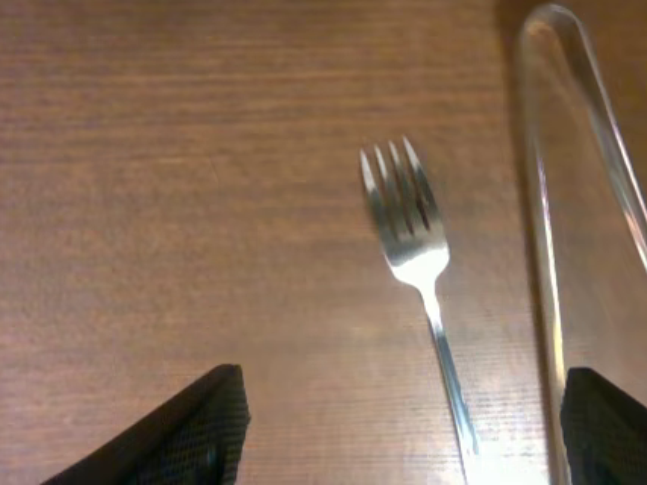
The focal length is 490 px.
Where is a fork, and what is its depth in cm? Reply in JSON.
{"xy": [397, 196], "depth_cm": 20.0}
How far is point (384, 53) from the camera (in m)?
0.192
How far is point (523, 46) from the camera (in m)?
0.196
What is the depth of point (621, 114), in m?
0.203
